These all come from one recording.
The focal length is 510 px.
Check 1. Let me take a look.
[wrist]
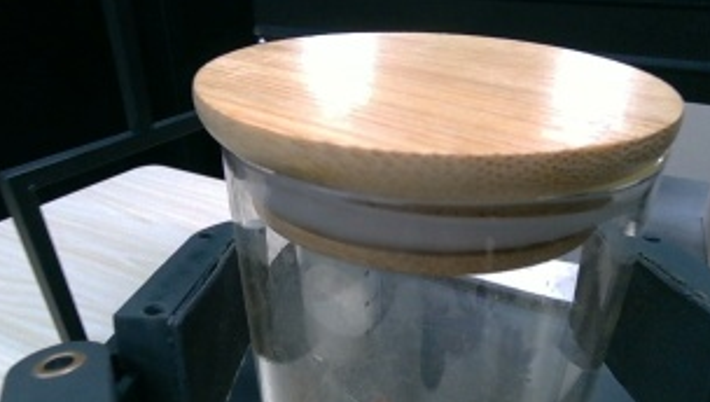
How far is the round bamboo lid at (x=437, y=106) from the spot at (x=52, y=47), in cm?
133.1 cm
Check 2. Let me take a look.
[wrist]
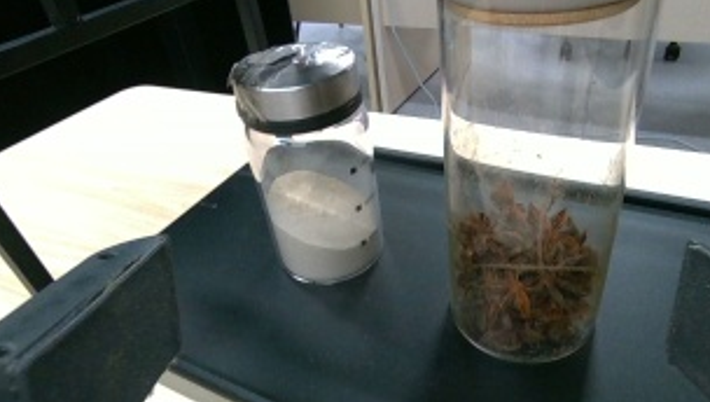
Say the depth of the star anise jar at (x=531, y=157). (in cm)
15.5 cm
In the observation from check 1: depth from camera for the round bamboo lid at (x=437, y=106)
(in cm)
5.4 cm
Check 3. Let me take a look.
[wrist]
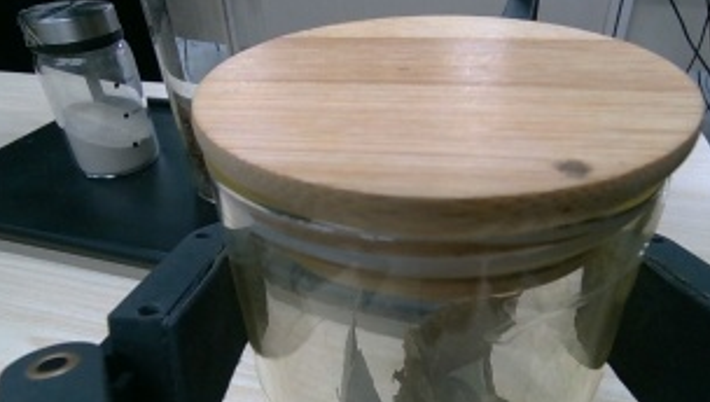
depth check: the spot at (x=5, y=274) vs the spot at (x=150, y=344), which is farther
the spot at (x=5, y=274)
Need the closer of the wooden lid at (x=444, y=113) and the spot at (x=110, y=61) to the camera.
the wooden lid at (x=444, y=113)
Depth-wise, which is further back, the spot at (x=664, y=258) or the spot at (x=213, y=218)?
the spot at (x=213, y=218)
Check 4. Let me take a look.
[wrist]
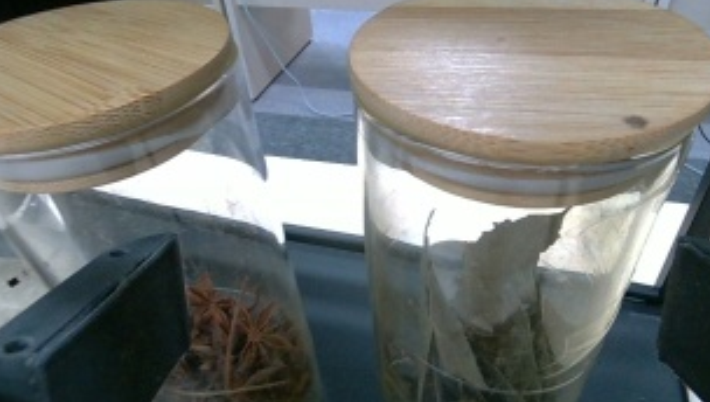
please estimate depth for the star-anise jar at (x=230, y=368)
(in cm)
14.8 cm
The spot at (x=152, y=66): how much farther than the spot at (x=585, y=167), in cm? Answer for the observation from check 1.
133.6 cm
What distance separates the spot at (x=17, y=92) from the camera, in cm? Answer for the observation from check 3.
56.2 cm
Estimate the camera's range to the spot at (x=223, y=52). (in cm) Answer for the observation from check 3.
27.8 cm
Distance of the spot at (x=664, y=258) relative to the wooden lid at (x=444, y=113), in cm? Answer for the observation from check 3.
4.7 cm
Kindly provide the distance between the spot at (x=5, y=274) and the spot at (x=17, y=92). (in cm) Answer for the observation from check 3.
35.5 cm
